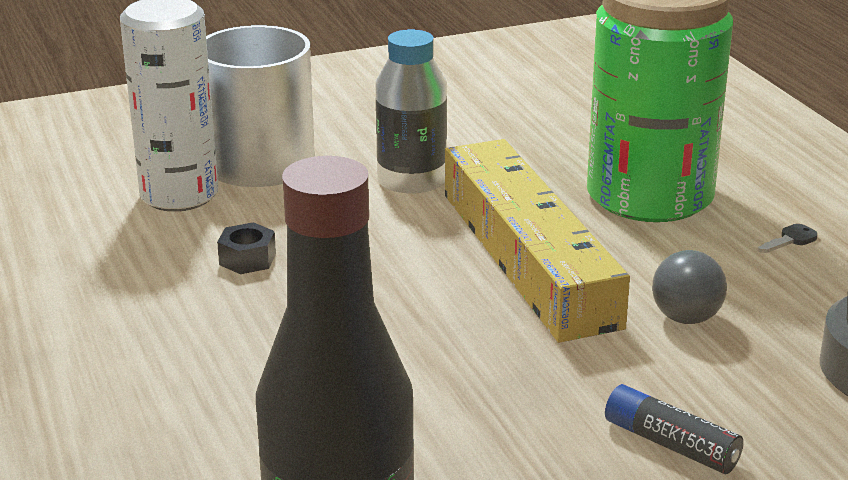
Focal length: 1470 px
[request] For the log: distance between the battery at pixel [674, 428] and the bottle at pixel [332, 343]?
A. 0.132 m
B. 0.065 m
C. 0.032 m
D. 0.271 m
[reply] D.
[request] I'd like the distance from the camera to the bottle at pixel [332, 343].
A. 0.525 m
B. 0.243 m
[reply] A.
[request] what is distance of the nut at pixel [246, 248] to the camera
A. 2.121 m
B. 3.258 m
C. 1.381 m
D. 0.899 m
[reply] D.
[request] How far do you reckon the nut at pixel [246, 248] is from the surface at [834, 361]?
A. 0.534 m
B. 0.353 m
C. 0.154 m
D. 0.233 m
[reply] B.
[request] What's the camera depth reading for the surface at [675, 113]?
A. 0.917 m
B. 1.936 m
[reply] A.
